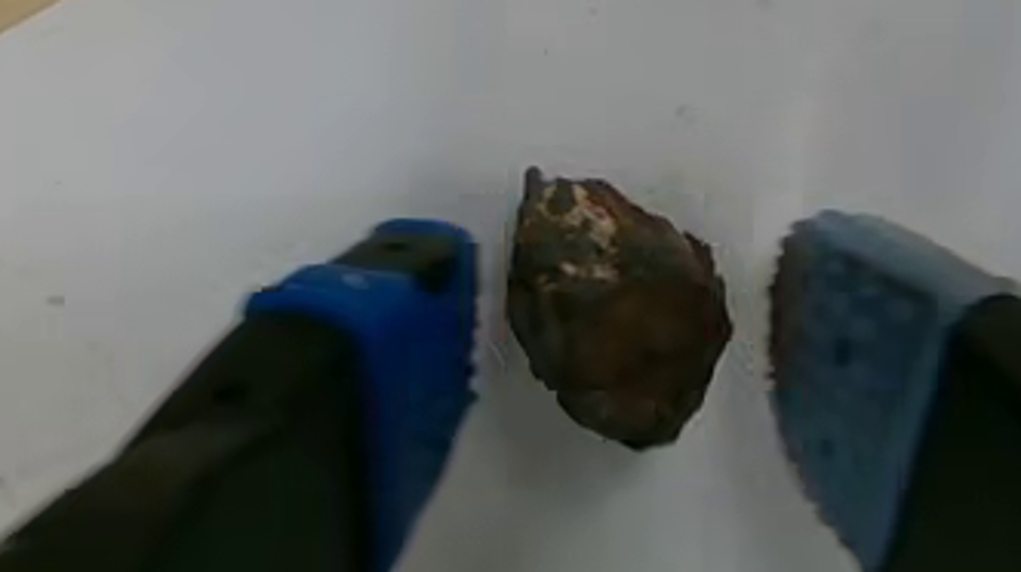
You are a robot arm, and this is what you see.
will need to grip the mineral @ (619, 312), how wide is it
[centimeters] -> 2.4 cm or so.
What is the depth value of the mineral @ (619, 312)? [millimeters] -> It's 121 mm away.
